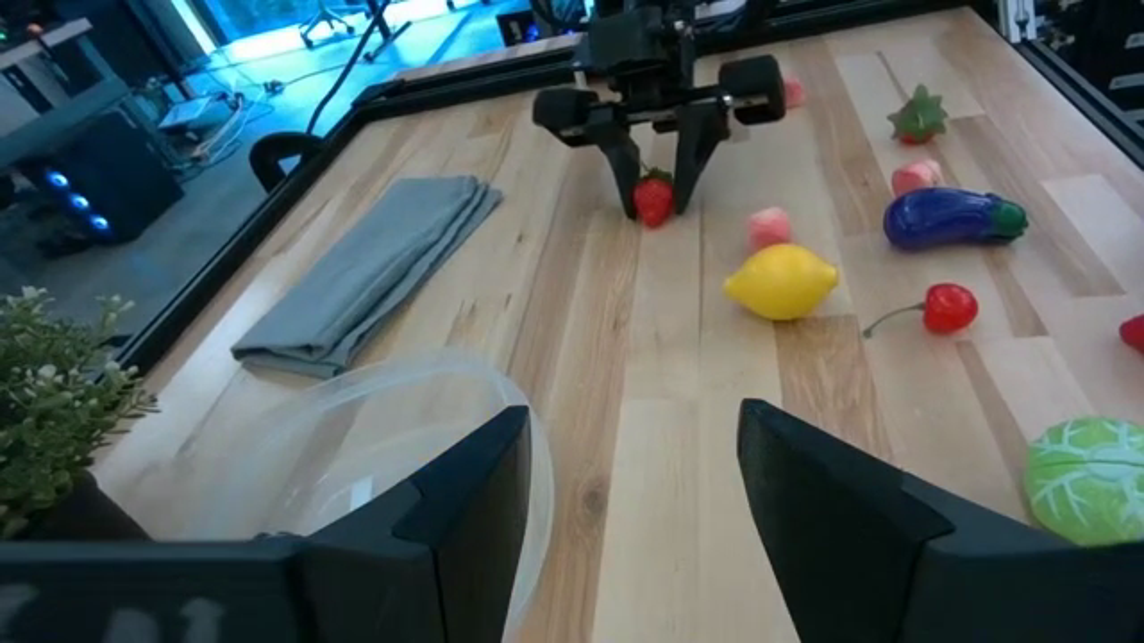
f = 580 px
**Question:** To drop the yellow lemon out of the shot soonest, which way should the camera pan, left or right?
**Answer:** Left

**Question:** Suppose the image is cut down the middle and the two halves trade places. Would the part of the container at x=335, y=445 then sit in the left-hand half?
**Answer:** No

**Question:** Rotating the image by a half turn, which half holds the yellow lemon, left or right?
**Answer:** Left

